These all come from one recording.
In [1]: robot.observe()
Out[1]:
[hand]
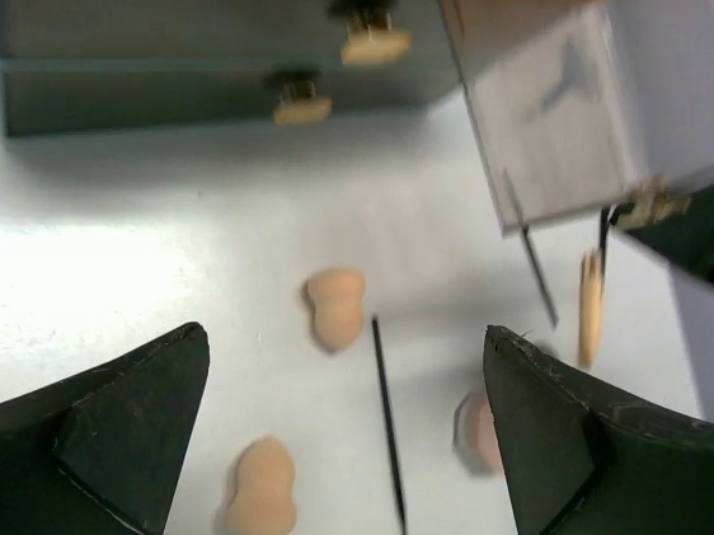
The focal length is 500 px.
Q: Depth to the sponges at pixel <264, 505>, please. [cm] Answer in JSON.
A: {"answer_cm": 27.3}
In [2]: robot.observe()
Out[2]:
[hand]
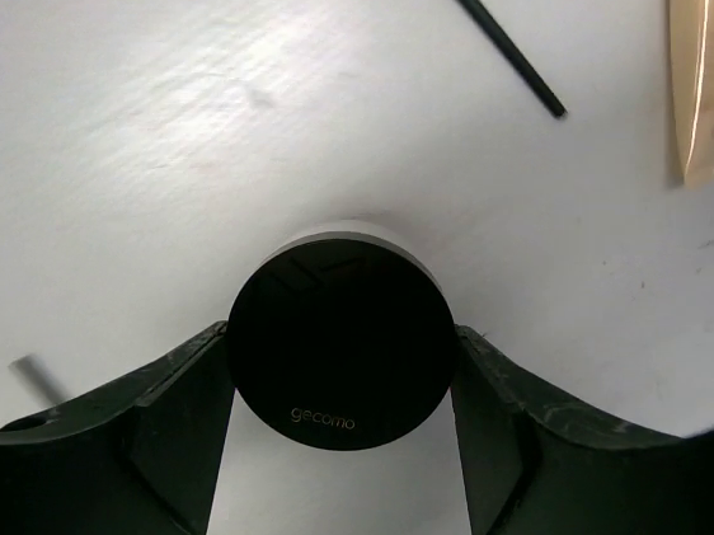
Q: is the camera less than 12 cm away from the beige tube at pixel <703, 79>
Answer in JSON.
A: {"answer": false}
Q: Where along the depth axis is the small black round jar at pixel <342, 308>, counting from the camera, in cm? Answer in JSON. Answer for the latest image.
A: {"answer_cm": 12.8}
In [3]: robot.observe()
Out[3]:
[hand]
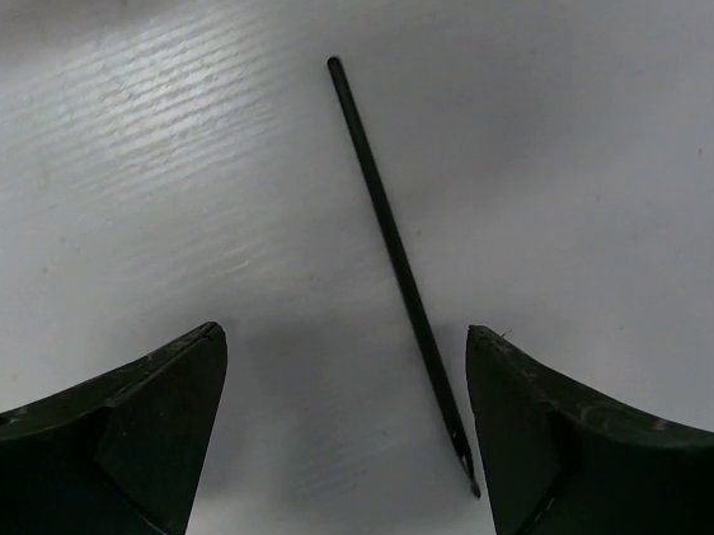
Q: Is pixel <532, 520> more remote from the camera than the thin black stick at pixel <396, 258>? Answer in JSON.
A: {"answer": false}
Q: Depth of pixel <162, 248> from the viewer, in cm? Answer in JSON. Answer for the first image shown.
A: {"answer_cm": 30.0}
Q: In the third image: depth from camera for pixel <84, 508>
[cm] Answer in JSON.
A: {"answer_cm": 7.4}
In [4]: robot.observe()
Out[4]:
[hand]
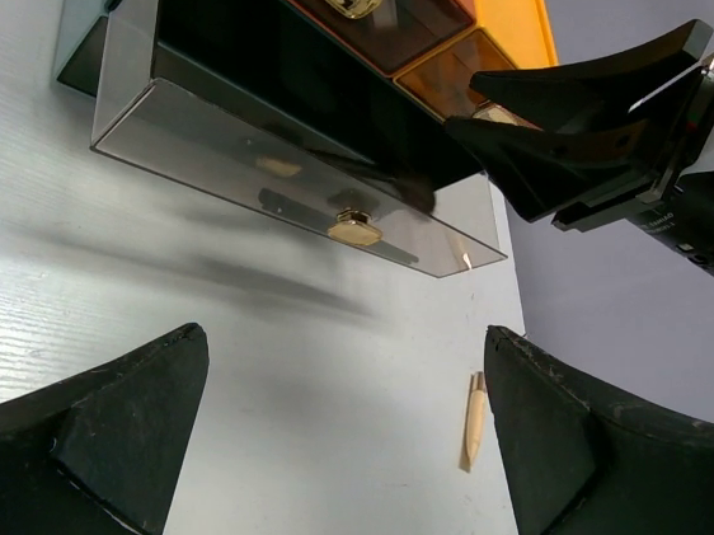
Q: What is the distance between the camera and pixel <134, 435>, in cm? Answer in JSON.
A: {"answer_cm": 10.2}
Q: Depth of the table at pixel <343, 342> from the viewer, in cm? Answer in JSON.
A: {"answer_cm": 48.0}
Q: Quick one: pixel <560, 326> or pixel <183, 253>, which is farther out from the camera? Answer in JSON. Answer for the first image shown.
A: {"answer": "pixel <560, 326>"}
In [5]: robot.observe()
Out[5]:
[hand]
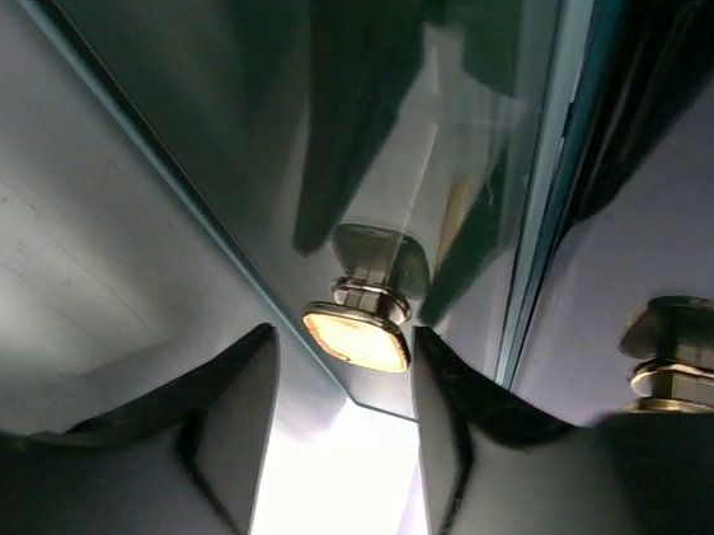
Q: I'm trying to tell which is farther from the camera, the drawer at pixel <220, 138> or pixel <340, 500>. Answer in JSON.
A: {"answer": "pixel <340, 500>"}
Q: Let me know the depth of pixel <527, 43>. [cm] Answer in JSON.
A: {"answer_cm": 5.6}
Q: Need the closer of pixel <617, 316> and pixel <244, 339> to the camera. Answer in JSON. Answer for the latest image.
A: {"answer": "pixel <617, 316>"}
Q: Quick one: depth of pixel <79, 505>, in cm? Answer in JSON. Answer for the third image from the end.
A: {"answer_cm": 7.2}
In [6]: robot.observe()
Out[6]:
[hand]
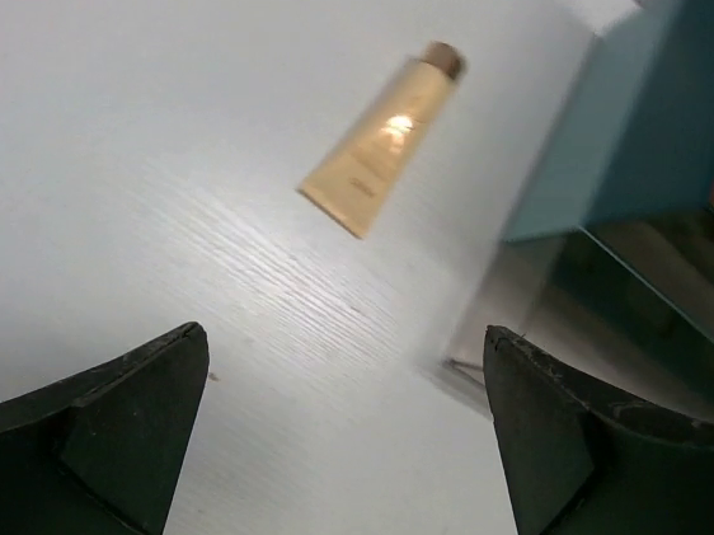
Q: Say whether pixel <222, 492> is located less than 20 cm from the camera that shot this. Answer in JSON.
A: {"answer": false}
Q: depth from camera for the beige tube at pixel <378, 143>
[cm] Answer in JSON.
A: {"answer_cm": 34.1}
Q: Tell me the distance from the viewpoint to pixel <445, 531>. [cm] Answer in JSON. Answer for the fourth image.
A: {"answer_cm": 50.8}
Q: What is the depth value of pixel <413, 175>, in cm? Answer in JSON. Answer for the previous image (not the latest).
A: {"answer_cm": 8.4}
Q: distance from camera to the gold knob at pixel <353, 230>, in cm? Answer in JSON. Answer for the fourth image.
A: {"answer_cm": 33.5}
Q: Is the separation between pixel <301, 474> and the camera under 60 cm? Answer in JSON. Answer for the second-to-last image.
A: {"answer": true}
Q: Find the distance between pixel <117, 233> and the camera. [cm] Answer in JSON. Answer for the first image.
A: {"answer_cm": 28.8}
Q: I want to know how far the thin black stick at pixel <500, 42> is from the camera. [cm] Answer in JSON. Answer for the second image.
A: {"answer_cm": 17.2}
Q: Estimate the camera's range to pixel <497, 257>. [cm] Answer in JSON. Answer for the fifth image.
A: {"answer_cm": 9.6}
